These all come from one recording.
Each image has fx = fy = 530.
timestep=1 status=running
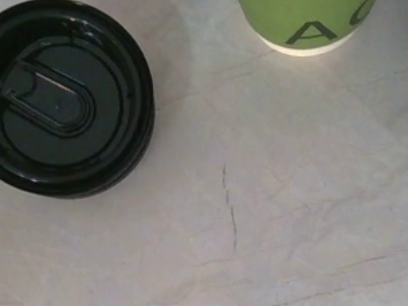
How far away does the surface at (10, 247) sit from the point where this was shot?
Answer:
11.3 in.
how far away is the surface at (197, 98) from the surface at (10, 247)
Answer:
5.3 in.
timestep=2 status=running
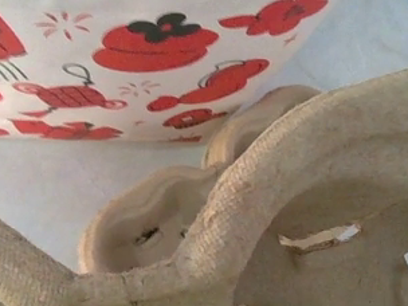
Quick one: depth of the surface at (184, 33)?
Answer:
9.3 in.
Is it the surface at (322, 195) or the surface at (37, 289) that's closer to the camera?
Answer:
The surface at (37, 289).
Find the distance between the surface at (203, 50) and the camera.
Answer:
10.2 in.
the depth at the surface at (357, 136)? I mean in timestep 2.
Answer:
3.2 in.
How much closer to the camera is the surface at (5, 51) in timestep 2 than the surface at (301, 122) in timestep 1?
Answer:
1.6 in.
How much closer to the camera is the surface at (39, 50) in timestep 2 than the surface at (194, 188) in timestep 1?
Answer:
1.7 in.
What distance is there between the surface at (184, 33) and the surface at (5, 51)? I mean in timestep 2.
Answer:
3.1 in.
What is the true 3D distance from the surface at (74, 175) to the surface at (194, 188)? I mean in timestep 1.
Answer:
2.6 in.
